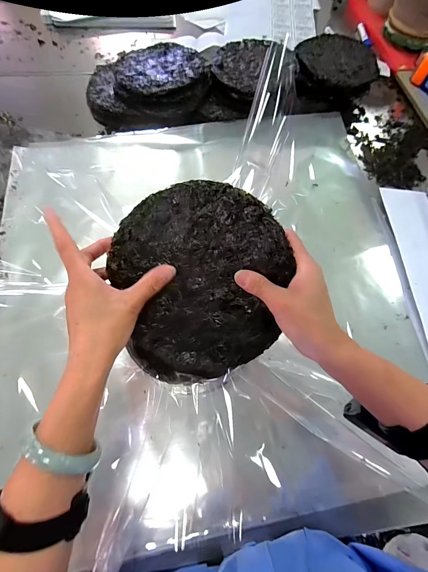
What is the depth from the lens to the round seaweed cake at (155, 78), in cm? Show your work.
Edges: (113, 78), (211, 79)
Physical size across the line of sight ~ 22.1 cm
Apparent size = sqrt((211 - 113)**2 + (79 - 78)**2) = 98 px
Focal length ~ 290 px
Depth = focal length * physical size / apparent size = 290 * 22.1 / 98 = 65.4 cm
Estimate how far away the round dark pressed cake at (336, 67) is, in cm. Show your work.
Edges: (297, 74), (379, 74)
Physical size across the line of sight ~ 20.1 cm
Apparent size = 379 - 297 = 82 px
Depth = focal length * physical size / apparent size = 290 * 20.1 / 82 = 71.1 cm
